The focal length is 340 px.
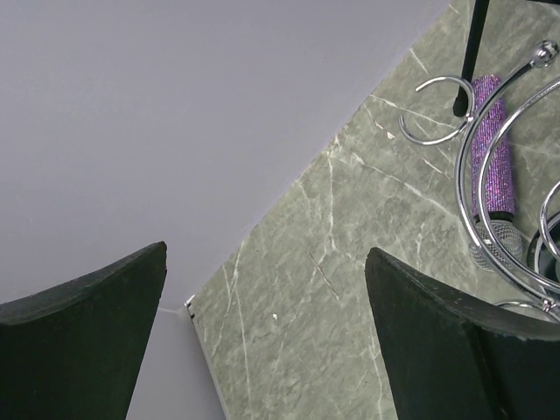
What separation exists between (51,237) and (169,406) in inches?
12.89

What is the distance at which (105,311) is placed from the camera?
0.097m

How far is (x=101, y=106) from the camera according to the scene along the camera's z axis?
42.0cm

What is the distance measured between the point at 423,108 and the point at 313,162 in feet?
0.646

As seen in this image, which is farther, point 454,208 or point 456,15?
point 456,15

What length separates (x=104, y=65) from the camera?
39.3 cm

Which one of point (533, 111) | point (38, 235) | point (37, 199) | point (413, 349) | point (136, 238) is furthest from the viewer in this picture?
point (136, 238)

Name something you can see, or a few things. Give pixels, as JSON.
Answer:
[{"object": "rack", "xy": [482, 185]}]

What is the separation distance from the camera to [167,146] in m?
0.493

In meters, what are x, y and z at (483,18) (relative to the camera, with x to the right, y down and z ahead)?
(0.216, -0.204, 0.357)

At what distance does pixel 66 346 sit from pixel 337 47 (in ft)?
1.707

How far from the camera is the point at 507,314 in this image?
77 mm

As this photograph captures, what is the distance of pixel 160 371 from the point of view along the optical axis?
597mm

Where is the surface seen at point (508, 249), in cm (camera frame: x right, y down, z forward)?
(23.6, 3.9, 34.8)

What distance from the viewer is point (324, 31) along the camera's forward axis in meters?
0.478

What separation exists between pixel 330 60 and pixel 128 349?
0.499 metres

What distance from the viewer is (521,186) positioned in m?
0.392

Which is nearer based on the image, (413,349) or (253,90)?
(413,349)
